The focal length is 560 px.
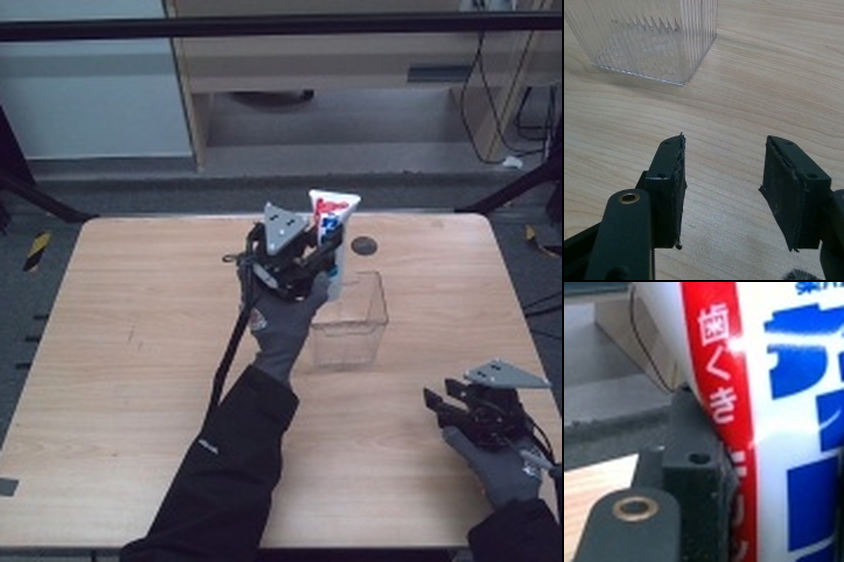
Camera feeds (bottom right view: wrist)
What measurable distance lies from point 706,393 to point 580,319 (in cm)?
221.3

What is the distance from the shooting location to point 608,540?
66 millimetres

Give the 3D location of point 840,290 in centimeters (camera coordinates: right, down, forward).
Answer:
(2.1, -2.0, 8.3)

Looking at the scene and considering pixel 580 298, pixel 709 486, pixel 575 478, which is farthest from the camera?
pixel 580 298

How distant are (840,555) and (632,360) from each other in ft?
6.273

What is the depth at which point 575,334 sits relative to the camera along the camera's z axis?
208.2cm

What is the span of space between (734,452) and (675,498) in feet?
0.054

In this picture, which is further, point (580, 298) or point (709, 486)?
point (580, 298)

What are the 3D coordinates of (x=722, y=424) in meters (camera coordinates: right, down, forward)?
(0.003, 0.000, 0.087)

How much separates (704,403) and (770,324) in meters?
0.016

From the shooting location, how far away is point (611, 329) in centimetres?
210.6

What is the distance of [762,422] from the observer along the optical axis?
0.085 metres

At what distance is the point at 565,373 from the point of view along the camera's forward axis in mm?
1829

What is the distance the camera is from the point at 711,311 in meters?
0.083

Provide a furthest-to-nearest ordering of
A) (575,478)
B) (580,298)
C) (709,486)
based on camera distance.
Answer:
(580,298) > (575,478) > (709,486)

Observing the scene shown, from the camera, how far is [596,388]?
5.819 ft

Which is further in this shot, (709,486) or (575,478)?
(575,478)

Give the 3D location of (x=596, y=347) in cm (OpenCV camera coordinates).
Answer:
(-38.8, -27.1, 201.2)

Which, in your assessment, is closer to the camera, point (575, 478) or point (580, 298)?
point (575, 478)

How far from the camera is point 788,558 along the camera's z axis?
0.296 ft

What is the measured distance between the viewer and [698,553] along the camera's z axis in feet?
0.268
